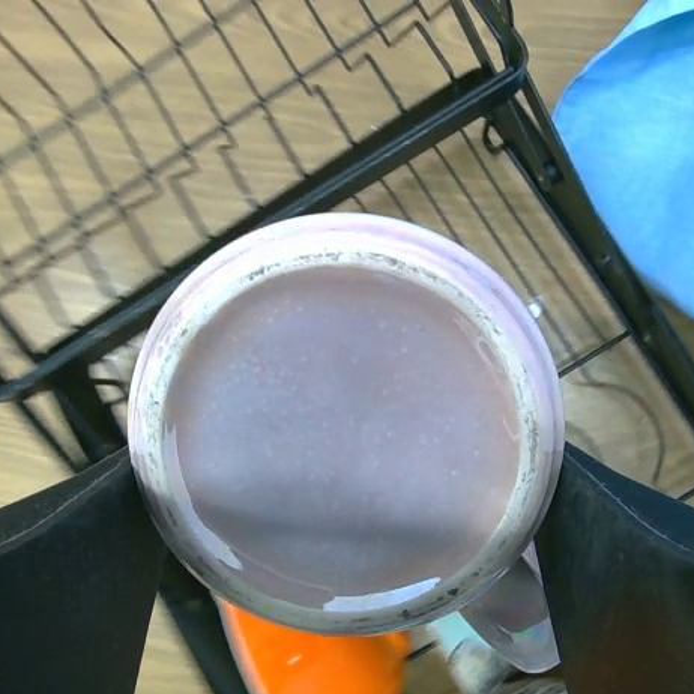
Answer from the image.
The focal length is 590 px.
> How far is the purple-inside mug from where the picture was taken? Roughly is fine. Reply in plain English.
11 cm.
> Does the width of the purple-inside mug exceed 4.8 cm? Reply YES or NO.
YES
